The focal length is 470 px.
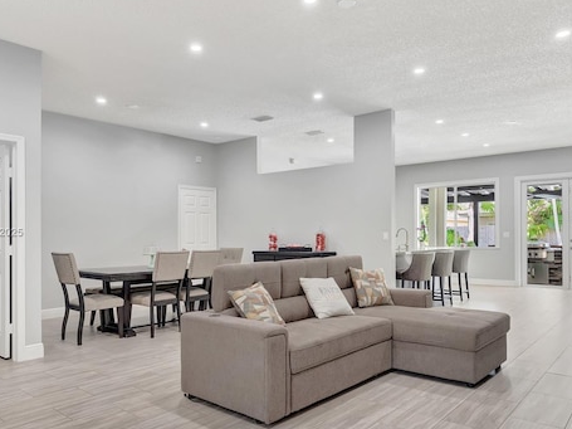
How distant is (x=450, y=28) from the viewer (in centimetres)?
421

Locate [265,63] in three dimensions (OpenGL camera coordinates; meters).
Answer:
(-0.22, 1.58, -4.95)

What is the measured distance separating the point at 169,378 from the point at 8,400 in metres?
1.15

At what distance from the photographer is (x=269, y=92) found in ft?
19.4

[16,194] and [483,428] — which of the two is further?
[16,194]

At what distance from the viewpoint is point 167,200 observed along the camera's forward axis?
821 centimetres

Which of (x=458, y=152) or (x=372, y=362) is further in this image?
(x=458, y=152)

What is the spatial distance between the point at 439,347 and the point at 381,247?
10.8ft

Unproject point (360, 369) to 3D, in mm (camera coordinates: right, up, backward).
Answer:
(546, -1147, -3433)

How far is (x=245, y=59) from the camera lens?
482cm

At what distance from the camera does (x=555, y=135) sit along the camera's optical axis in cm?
872

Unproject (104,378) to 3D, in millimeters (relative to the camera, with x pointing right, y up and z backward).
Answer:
(-1477, -1333, -3680)

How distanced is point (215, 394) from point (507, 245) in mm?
9158

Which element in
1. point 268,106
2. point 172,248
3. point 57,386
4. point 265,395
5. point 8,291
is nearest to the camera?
point 265,395

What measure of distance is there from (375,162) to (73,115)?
4.52 m

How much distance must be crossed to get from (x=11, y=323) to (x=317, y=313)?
2872mm

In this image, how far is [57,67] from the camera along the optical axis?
4.94 meters

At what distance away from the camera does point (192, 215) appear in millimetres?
8659

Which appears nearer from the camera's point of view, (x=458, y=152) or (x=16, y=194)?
(x=16, y=194)

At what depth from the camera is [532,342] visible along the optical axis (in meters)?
4.93

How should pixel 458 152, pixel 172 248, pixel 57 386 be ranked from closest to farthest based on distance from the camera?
pixel 57 386 → pixel 172 248 → pixel 458 152

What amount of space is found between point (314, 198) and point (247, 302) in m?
4.53

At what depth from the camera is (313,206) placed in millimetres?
7722
